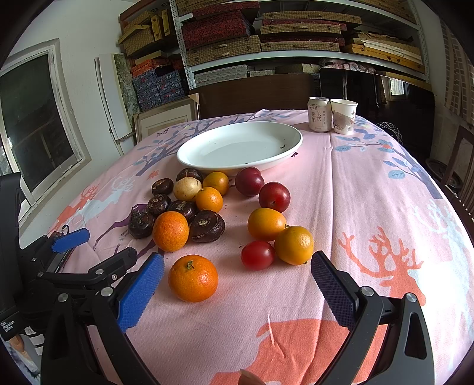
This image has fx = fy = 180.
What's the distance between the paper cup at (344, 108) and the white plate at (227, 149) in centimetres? 29.9 centimetres
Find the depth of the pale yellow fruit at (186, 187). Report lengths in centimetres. 24.6 centimetres
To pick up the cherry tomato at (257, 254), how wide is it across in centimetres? 3.1 centimetres
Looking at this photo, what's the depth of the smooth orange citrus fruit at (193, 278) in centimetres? 13.4 centimetres
